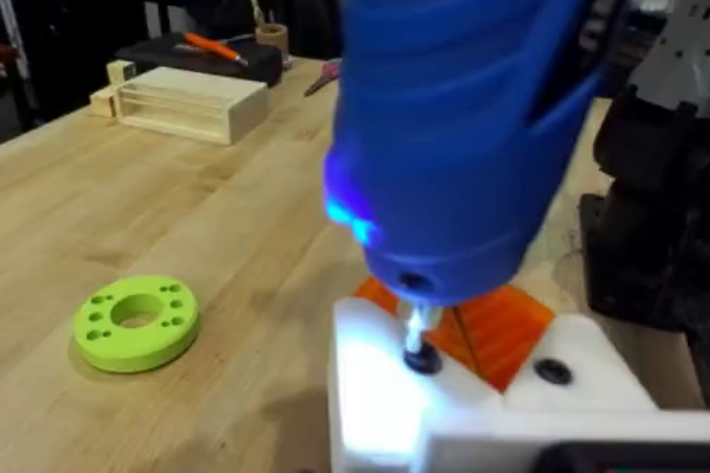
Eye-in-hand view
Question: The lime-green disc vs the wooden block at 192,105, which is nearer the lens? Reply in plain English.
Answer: Should be the lime-green disc.

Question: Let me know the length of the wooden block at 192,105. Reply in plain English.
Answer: around 8.3in

